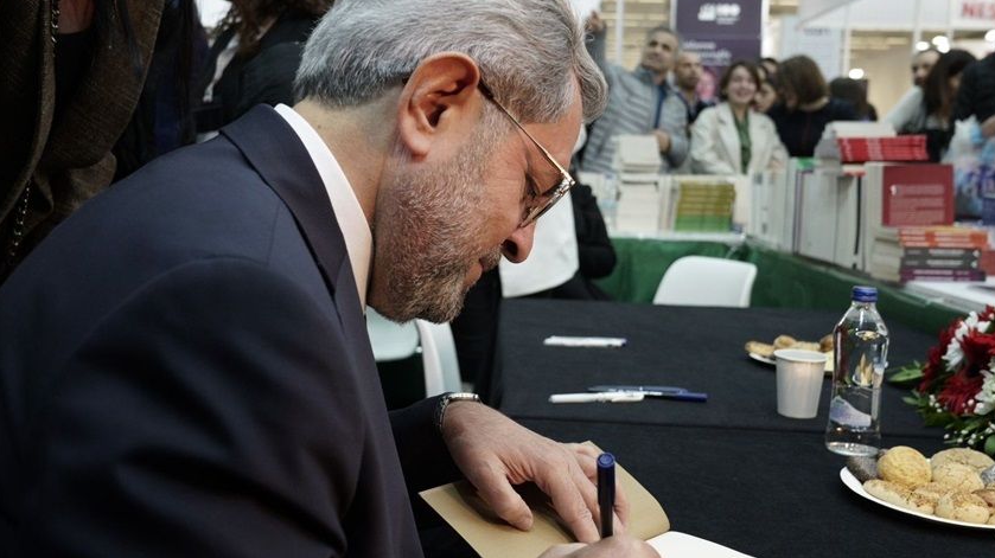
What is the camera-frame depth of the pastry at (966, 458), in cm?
132.0
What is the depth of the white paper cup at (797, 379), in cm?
167.8
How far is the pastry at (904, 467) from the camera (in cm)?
126.6
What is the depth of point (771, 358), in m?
2.104
